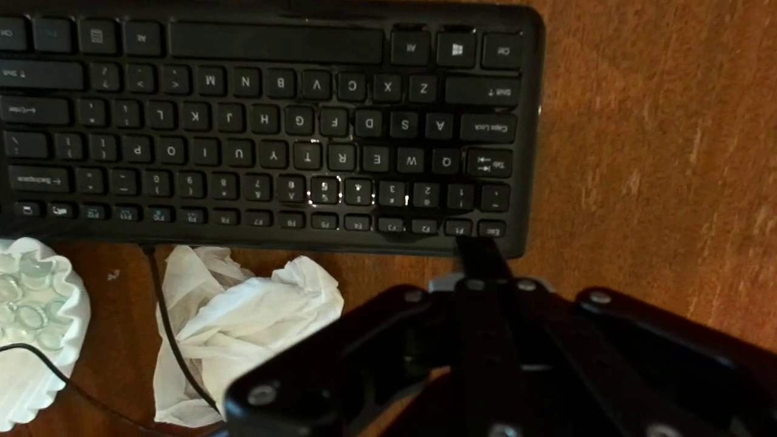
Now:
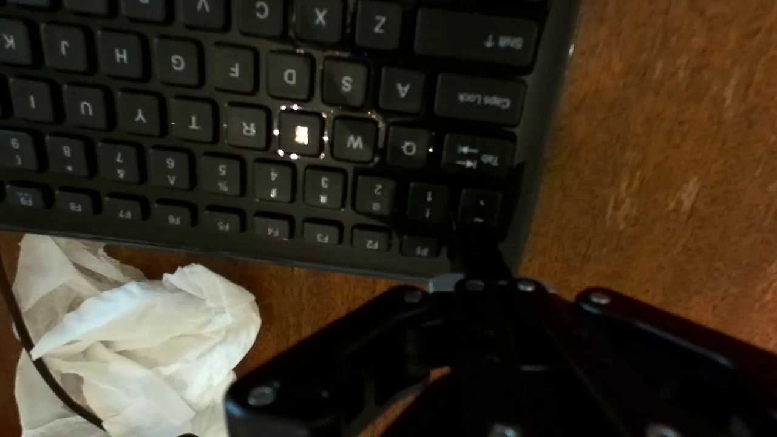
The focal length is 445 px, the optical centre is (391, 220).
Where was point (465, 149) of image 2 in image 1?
[482, 159]
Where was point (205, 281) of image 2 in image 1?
[308, 269]
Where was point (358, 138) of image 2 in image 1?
[413, 158]
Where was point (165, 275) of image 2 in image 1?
[274, 272]
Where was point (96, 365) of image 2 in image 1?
[218, 349]
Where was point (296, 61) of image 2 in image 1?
[373, 113]
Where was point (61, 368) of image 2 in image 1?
[191, 354]
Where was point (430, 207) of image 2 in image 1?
[462, 199]
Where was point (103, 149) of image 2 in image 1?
[247, 178]
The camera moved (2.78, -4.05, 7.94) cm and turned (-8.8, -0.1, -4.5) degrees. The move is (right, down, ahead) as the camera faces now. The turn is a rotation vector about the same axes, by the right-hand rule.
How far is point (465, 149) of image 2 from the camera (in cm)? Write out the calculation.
In image 1: (482, 159)
Lens distortion: small
With the camera's turn undone = (482, 159) rotated by (8.8, 0.1, 4.5) degrees = (493, 95)
Disparity in y = 95 - 149 = -54 px
Pixels from centre = 95 - 220 = -125 px
Depth = (focal length · move down - pixels from centre · move ahead) / disparity = (445 · (-4.05) - (-125) · 7.94) / (-54) = (-1802.25 - (-992.5)) / (-54) = -809.75 / (-54) = 15.0 cm
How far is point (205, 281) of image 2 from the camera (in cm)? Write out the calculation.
In image 1: (308, 269)
Lens distortion: small
With the camera's turn undone = (308, 269) rotated by (8.8, 0.1, 4.5) degrees = (308, 194)
Disparity in x = 308 - 205 = 103 px
Pixels from centre = 308 - 391 = -83 px
Depth = (focal length · move right - pixels from centre · move ahead) / disparity = (445 · 2.78 - (-83) · 7.94) / 103 = (1237.1 - (-659.02)) / 103 = 1896.12 / 103 = 18.4 cm
